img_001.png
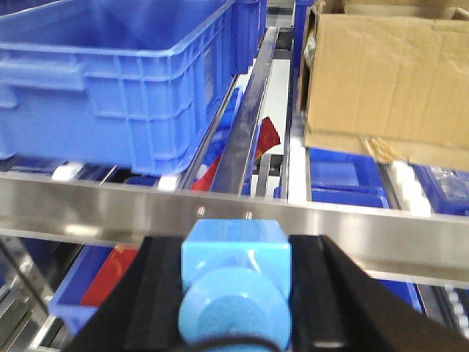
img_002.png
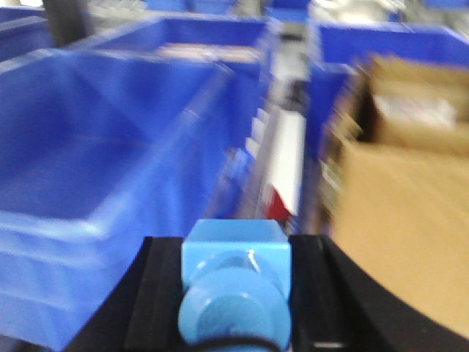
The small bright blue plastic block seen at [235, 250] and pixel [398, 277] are 281 millimeters apart.
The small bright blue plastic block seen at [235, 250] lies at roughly 97 millimeters from the camera.
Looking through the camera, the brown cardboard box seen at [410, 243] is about 306 millimeters away.
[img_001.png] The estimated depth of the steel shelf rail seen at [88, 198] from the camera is 456 millimeters.
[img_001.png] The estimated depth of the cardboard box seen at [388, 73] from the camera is 464 millimeters.
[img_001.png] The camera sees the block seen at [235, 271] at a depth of 95 millimeters.
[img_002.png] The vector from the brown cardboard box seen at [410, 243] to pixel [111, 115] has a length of 539 millimeters.
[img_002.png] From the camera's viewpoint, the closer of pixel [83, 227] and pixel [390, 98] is pixel [83, 227].
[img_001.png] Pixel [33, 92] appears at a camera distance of 470 millimeters.
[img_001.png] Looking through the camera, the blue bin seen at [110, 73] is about 423 millimeters away.
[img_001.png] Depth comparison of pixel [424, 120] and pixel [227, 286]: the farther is pixel [424, 120].
